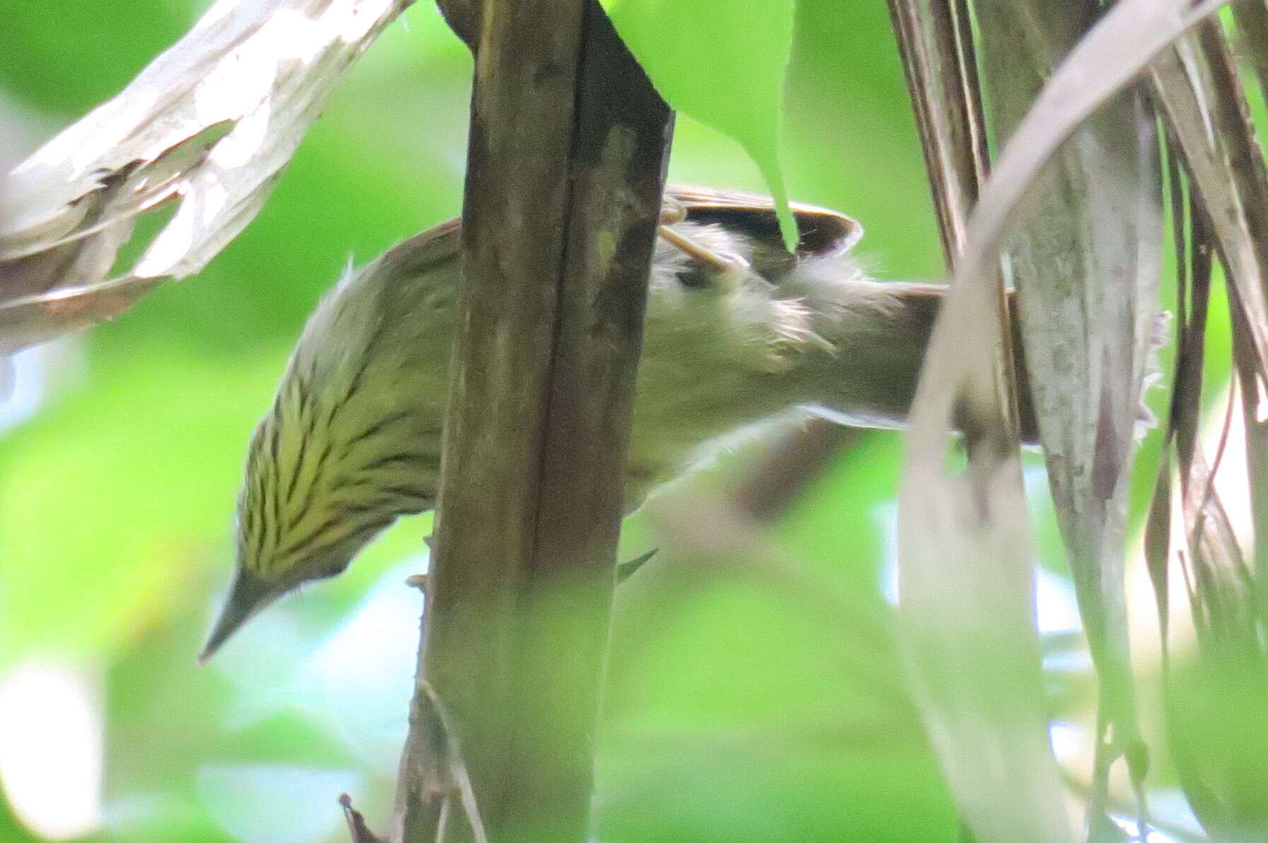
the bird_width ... 41 millimeters.
